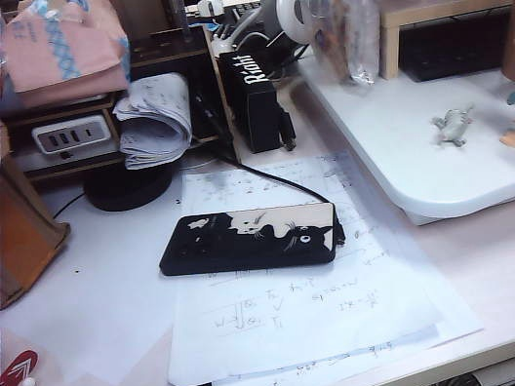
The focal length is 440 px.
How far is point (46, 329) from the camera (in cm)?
38.4
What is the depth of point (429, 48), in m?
0.592
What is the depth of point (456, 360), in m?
0.327
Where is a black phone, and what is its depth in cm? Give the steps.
Location: (283, 236)
Opposite edges: (166, 248), (339, 231)
Size in pixels = √((339 − 166)² + (248 − 231)²) = 174 px
Actual size ≈ 16.9 cm
Distance from the camera = focal length × actual size / size in pixels = 440 × 16.9 / 174 = 42.7 cm
